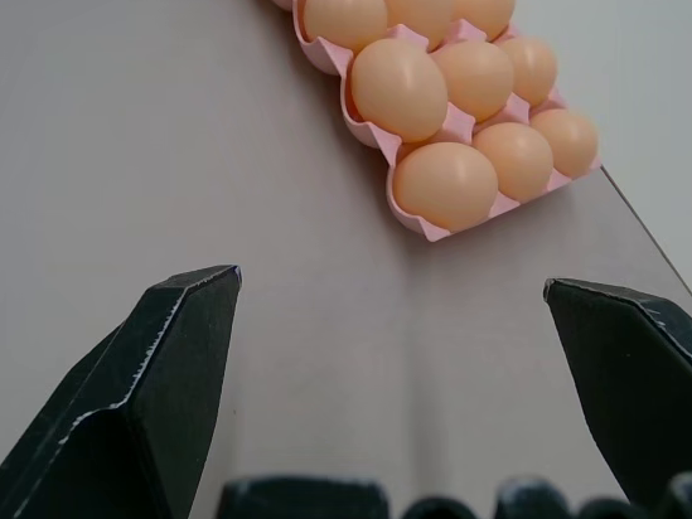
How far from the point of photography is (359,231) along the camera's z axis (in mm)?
219

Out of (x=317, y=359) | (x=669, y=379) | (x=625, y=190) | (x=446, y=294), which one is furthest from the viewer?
(x=625, y=190)

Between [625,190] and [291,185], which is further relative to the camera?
[625,190]

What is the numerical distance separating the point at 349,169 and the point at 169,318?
0.17 metres

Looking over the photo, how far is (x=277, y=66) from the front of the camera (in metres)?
0.25

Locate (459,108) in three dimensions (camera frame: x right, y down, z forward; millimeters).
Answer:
(54, -72, 234)

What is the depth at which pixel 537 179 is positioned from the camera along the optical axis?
0.23 m

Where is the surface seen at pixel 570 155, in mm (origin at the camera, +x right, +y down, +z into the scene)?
(112, -52, 244)

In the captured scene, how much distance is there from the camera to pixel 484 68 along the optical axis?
230mm

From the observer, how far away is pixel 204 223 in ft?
0.63

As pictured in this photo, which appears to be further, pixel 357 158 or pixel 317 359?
pixel 357 158

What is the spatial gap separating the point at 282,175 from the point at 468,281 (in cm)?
9.7

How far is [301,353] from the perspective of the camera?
181 millimetres

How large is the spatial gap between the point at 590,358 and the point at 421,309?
126mm

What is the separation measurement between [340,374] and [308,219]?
67 millimetres

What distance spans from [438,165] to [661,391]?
148 millimetres

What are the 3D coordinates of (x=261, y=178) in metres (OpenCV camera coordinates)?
(-0.036, -0.035, 0.212)

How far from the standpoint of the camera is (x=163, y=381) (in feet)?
0.21

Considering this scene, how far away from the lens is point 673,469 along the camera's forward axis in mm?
66

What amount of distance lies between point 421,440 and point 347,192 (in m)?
0.11

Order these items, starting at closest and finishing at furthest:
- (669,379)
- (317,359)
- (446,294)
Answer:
1. (669,379)
2. (317,359)
3. (446,294)

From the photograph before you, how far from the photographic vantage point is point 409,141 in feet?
0.70
